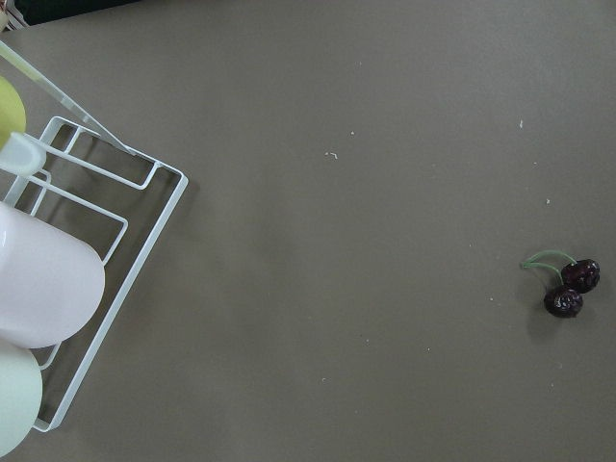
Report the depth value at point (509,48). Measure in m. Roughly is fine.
about 0.40 metres

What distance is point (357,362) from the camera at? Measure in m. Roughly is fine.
about 0.35 metres

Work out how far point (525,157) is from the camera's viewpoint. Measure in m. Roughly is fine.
about 0.38 metres

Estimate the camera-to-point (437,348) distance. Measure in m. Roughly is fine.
about 0.35 metres

